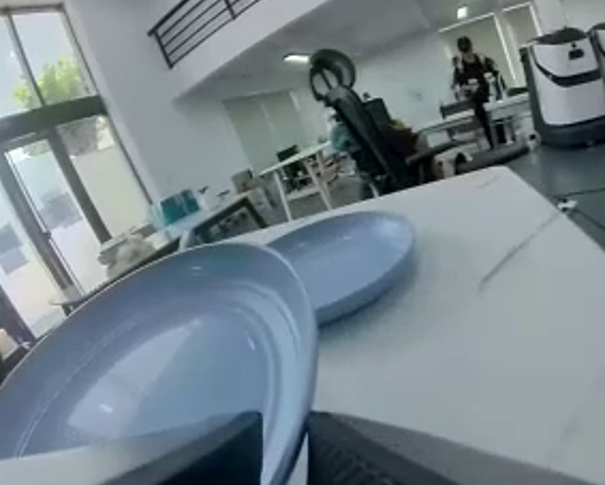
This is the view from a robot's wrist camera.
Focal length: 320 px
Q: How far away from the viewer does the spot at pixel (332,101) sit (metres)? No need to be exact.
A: ~1.06 metres
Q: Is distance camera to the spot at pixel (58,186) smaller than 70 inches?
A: no
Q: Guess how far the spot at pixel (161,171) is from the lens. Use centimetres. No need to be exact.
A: ~474 centimetres
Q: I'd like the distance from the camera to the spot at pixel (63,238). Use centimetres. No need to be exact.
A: ~355 centimetres
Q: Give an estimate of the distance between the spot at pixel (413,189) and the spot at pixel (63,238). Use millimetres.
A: ~4423 millimetres
